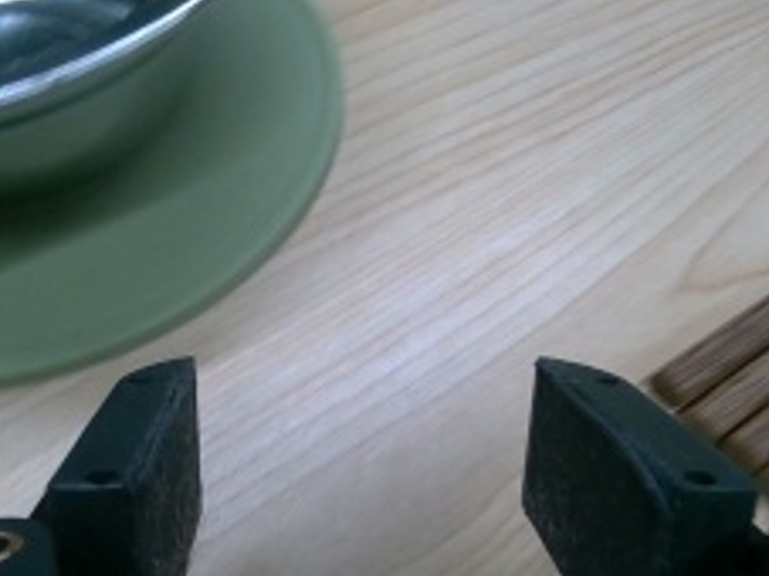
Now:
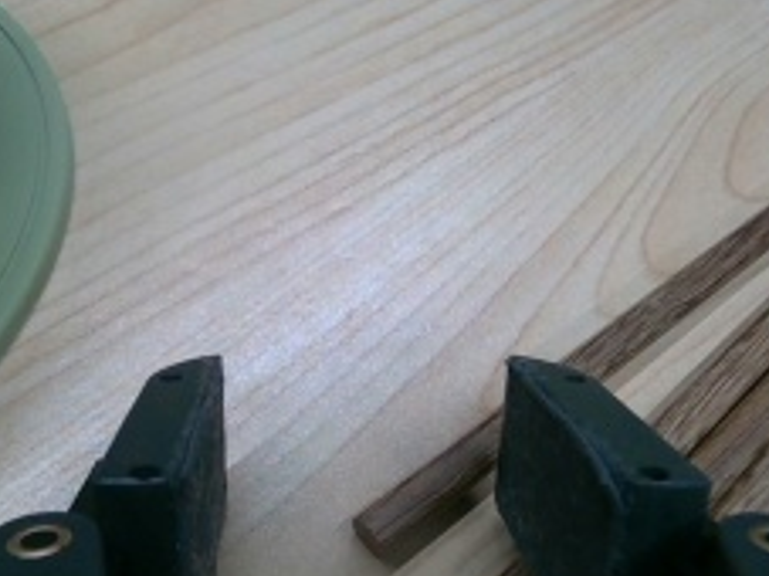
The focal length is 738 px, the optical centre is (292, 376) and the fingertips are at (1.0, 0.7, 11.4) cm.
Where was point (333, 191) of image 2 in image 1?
[556, 118]
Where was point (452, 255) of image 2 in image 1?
[657, 171]
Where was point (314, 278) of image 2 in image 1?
[538, 186]
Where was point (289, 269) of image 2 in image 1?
[520, 176]
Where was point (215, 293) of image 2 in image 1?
[459, 190]
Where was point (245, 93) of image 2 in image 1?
[481, 39]
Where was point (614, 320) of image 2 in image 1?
out of view
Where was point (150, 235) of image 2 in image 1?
[407, 144]
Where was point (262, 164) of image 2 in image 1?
[497, 94]
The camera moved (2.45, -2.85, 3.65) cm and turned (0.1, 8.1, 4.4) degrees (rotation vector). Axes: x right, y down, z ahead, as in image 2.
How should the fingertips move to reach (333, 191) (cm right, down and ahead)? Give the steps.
Same point in image 1: (556, 118)
Lens distortion: small
With the camera's turn undone = (556, 118) rotated by (-0.1, -8.1, -4.4) degrees = (424, 114)
Parallax in x = 424 − 333 = 91 px
Pixels from centre = 424 − 292 = 132 px
Depth = (focal length × move right − pixels from centre × move ahead) ÷ parallax = (738 × 2.45 − 132 × 3.65) ÷ 91 = (1808.1 − 481.8) ÷ 91 = 1326.3 ÷ 91 = 14.6 cm
Right of the camera = (x − centre x) × depth ÷ focal length = (333 − 292) × 14.6 ÷ 738 = 0.8 cm
Down from the camera = (y − centre y) × depth ÷ focal length = (191 − 376) × 14.6 ÷ 738 = -3.7 cm
Offset = (right, down, depth) − fingertips = (0.8, -3.7, 14.6) − (1.0, 0.7, 11.4) = (-0.2, -4.4, 3.2) cm
Would closing now pinch that exact spot? no
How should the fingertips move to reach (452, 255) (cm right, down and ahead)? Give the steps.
Same point in image 1: (657, 171)
Lens distortion: small
With the camera's turn undone = (657, 171) rotated by (-0.1, -8.1, -4.4) degrees = (519, 162)
Parallax in y = 162 − 255 = -93 px
Pixels from centre = 162 − 376 = -214 px
Depth = (focal length × move down − pixels from centre × move ahead) ÷ parallax = (738 × (-2.85) − (-214) × 3.65) ÷ (-93) = (-2103.3 − (-781.1)) ÷ (-93) = -1322.2 ÷ (-93) = 14.2 cm
Right of the camera = (x − centre x) × depth ÷ focal length = (452 − 292) × 14.2 ÷ 738 = 3.1 cm
Down from the camera = (y − centre y) × depth ÷ focal length = (255 − 376) × 14.2 ÷ 738 = -2.3 cm
Offset = (right, down, depth) − fingertips = (3.1, -2.3, 14.2) − (1.0, 0.7, 11.4) = (2.1, -3.0, 2.8) cm
Would closing now pinch that exact spot? no
